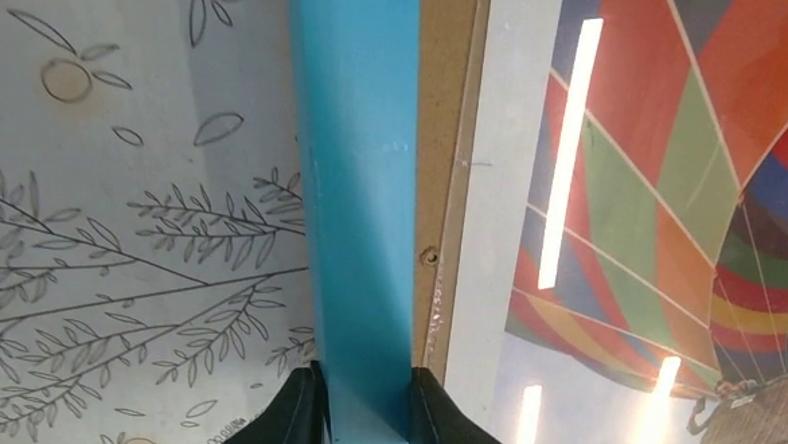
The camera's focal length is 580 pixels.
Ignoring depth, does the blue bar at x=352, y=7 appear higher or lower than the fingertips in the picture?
The blue bar at x=352, y=7 is higher in the picture.
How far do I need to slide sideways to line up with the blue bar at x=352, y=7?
0.2 centimetres left, approximately.
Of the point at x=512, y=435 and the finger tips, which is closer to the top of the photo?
The finger tips are closer to the top edge than the point at x=512, y=435.
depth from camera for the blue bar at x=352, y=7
It's 9.1 centimetres away.
